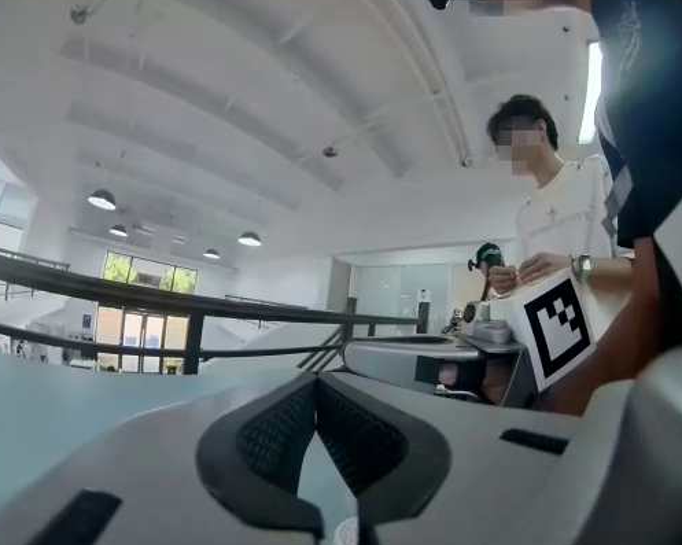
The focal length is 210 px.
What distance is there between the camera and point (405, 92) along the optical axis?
2201 mm

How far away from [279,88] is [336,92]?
82.4cm

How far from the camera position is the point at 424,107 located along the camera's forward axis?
235.9cm

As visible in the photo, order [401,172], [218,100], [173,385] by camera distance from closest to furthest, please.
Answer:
[173,385] → [218,100] → [401,172]

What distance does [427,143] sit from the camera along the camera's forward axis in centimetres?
304.6

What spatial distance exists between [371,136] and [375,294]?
3.881 metres

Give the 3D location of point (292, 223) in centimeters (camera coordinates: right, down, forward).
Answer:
(-127.3, -133.4, 536.0)

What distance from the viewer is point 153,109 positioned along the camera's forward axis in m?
2.076

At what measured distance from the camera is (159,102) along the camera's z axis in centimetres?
200.8

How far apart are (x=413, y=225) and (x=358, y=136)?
173.2 cm

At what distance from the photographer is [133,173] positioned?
3.076 meters

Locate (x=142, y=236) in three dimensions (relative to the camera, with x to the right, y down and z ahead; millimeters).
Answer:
(-5796, -1055, 4426)

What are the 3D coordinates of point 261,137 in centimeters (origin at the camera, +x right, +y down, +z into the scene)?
(-134.9, -239.5, 309.2)

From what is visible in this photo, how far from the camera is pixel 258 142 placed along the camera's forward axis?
128.53 inches

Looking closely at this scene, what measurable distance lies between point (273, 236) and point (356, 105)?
4149mm

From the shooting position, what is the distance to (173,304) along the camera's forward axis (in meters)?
0.620

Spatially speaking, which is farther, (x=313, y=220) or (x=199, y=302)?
(x=313, y=220)

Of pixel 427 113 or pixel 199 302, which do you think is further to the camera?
pixel 427 113

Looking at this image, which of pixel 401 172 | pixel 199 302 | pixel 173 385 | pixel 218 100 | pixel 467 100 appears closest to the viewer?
pixel 173 385

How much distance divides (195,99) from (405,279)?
18.795 ft

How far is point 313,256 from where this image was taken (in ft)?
15.838

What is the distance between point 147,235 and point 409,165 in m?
7.123
